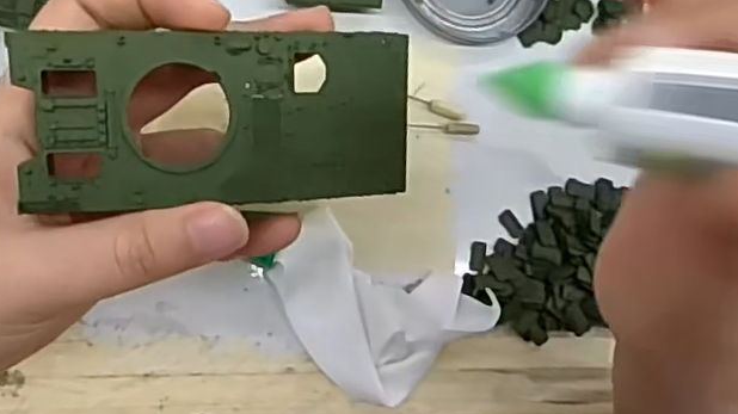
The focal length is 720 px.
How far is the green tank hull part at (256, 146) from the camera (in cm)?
19.1
